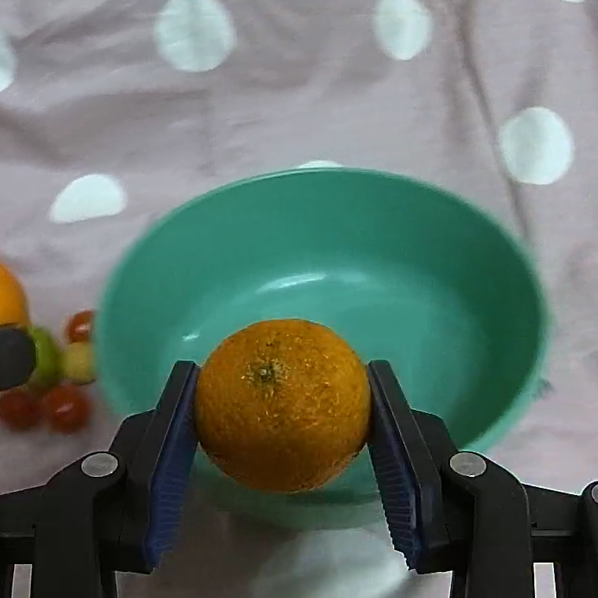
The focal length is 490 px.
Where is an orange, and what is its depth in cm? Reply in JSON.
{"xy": [283, 403], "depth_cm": 9.3}
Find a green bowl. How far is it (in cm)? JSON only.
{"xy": [388, 260], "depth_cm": 30.6}
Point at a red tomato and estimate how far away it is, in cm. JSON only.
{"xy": [64, 406], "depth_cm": 23.9}
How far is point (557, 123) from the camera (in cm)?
35.3
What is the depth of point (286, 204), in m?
0.299
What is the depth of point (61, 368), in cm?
26.6
